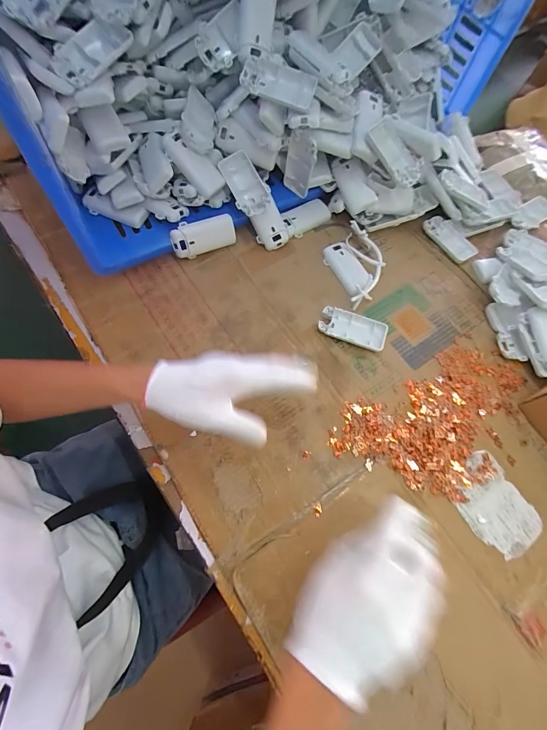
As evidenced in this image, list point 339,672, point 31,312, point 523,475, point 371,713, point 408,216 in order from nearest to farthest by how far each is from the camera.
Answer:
point 339,672, point 371,713, point 523,475, point 408,216, point 31,312

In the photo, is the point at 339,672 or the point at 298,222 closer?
the point at 339,672

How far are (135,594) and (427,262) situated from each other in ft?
2.126

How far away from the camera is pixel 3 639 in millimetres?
262

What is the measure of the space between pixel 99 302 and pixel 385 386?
1.379 feet

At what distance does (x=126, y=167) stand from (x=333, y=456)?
1.654 feet

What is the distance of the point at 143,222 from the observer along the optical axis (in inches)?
20.07

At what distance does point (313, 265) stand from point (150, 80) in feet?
1.128

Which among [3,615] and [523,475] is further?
[523,475]

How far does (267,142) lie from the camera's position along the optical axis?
0.487 m

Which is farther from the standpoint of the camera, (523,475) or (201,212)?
(201,212)

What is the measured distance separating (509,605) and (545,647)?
4.8 centimetres

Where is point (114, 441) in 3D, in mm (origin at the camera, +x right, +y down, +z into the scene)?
(-234, 113, 505)

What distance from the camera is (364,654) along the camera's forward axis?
272mm

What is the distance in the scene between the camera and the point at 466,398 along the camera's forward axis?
1.530ft

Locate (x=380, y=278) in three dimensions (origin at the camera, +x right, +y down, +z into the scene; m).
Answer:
(0.167, -0.136, 0.536)

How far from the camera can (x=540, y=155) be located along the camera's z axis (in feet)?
3.167

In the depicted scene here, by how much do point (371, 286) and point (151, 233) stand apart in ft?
1.086

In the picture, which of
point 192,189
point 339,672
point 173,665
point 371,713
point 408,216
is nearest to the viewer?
point 339,672

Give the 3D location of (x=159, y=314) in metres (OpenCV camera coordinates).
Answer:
(-0.164, -0.072, 0.493)

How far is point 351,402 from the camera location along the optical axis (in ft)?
1.496

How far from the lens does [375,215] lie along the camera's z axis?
55.4cm

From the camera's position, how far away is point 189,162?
18.96 inches
